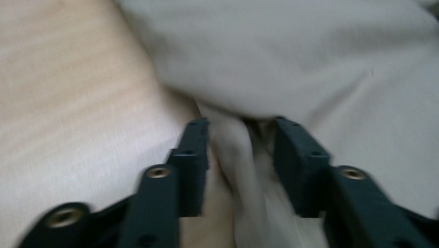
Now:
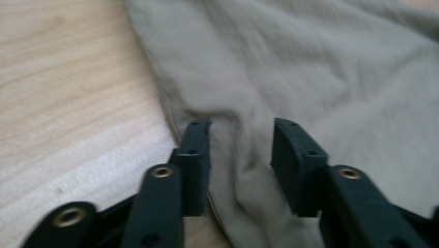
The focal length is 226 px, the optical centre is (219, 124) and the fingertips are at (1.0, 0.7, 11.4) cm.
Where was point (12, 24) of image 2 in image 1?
[23, 3]
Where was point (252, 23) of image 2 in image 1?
out of view
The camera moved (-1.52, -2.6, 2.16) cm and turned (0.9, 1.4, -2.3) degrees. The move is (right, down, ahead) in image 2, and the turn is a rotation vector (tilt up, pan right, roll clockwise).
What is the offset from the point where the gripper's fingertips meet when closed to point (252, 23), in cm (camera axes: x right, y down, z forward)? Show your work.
Match in image 1: out of view, so can't triangulate
Depth ~ 15.5 cm
Right of the camera = (x - centre x) * depth / focal length = (252 - 219) * 15.5 / 226 = 2.3 cm
Down from the camera = (y - centre y) * depth / focal length = (23 - 124) * 15.5 / 226 = -6.9 cm
From the fingertips = (right, down, depth) - fingertips = (2.3, -6.9, 15.5) - (1.0, 0.7, 11.4) = (1.3, -7.6, 4.1) cm
Would the fingertips close on that exact spot? no
